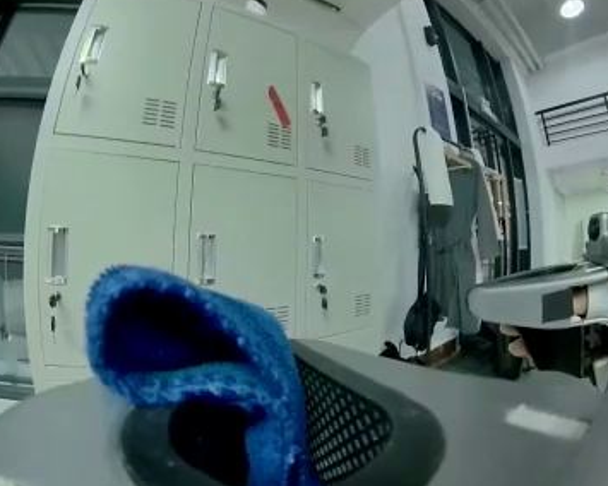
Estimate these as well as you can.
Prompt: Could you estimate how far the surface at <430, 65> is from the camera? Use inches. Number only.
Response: 76.5

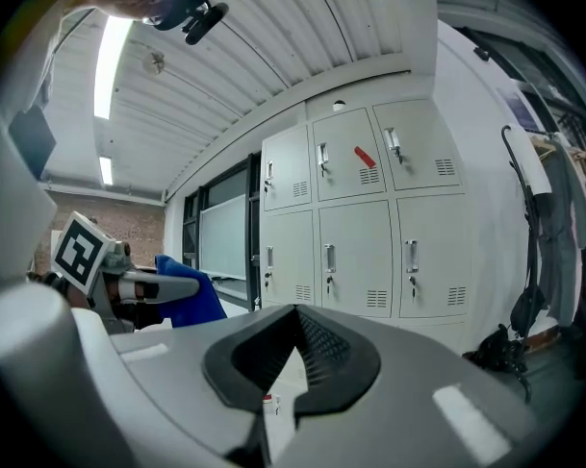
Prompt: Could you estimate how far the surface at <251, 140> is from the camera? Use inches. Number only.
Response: 63.6

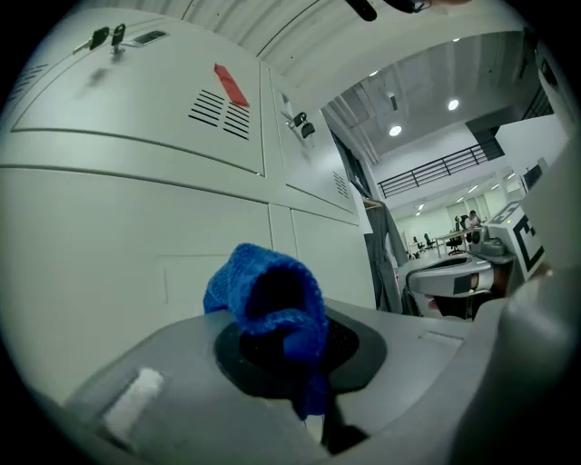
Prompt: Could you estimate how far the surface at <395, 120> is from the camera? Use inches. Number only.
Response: 130.3

